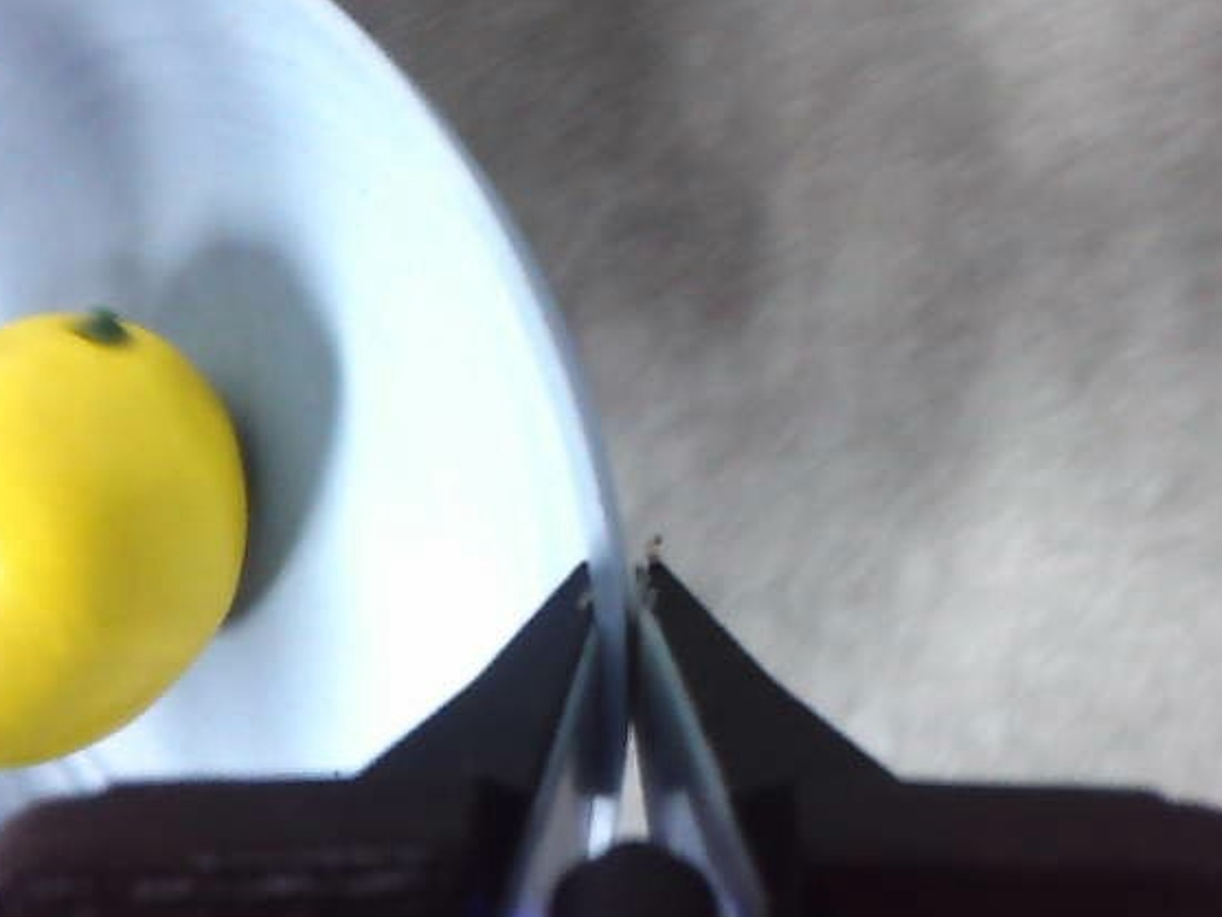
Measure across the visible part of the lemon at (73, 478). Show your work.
Real size ≈ 7.0 cm
Opposite edges: (73, 317), (73, 749)
Apparent size = 749 - 317 = 432 px
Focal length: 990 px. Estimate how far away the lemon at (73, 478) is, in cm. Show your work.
Distance = focal length × real size / apparent size = 990 × 7.0 / 432 = 16.0 cm
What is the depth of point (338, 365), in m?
0.169
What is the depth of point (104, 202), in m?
0.181
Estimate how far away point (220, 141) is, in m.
0.167
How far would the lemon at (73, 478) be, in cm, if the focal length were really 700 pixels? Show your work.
Distance = focal length × real size / apparent size = 700 × 7.0 / 432 = 11.3 cm
